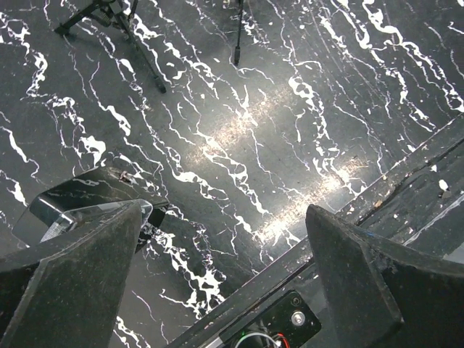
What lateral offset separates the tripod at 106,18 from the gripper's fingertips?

5.9 in left, roughly.

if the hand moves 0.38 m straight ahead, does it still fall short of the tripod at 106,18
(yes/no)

no

